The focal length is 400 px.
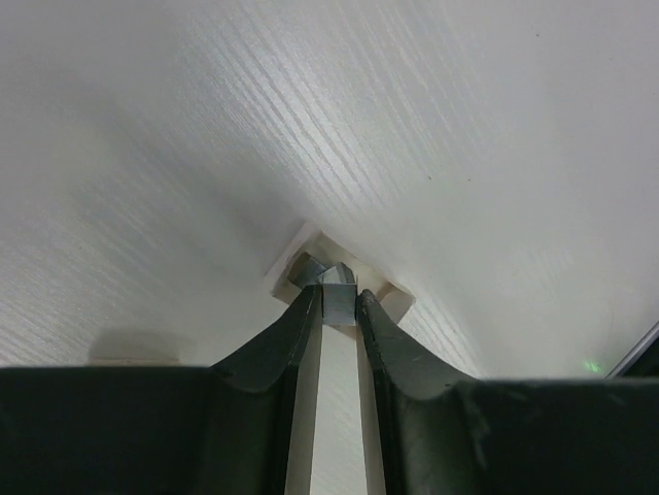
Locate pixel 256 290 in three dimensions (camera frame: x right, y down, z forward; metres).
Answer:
(-0.030, 0.016, 0.153)

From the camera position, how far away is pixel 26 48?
0.347 feet

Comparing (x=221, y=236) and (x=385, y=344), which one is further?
(x=221, y=236)

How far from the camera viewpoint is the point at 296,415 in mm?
67

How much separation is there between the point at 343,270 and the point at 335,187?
0.034 metres

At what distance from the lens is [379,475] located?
0.235 ft

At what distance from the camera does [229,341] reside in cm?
15.6

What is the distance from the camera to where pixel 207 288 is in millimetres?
146

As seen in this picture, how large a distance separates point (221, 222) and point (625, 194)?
8.87 inches

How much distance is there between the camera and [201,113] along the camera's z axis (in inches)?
5.01

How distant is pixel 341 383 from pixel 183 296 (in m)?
0.084

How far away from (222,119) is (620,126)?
204 mm

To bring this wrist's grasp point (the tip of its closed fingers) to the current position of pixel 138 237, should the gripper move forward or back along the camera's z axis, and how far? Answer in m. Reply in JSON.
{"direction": "back", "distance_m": 0.018}

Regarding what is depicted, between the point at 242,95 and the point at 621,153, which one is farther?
the point at 621,153

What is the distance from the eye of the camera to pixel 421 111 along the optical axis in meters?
0.159

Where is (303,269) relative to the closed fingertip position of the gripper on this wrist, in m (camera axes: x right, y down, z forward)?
(-0.013, -0.011, 0.008)

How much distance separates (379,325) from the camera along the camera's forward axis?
0.343ft

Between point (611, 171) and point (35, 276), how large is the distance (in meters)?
0.266

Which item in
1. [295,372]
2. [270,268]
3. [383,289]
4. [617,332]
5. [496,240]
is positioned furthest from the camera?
[617,332]

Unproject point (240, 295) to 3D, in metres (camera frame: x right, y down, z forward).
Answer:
(-0.036, 0.018, 0.152)

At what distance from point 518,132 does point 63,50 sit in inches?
6.87

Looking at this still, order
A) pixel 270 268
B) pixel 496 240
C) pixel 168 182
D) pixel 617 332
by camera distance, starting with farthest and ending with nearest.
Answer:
pixel 617 332 > pixel 496 240 > pixel 270 268 > pixel 168 182

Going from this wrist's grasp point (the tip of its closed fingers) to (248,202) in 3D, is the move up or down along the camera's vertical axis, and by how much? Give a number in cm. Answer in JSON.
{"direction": "up", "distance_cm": 3.5}

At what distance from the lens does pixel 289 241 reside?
6.02 inches

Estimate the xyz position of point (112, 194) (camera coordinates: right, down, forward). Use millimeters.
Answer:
(-69, -17, 124)

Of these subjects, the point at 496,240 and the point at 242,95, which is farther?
the point at 496,240

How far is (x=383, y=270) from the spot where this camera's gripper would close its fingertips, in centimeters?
3.4
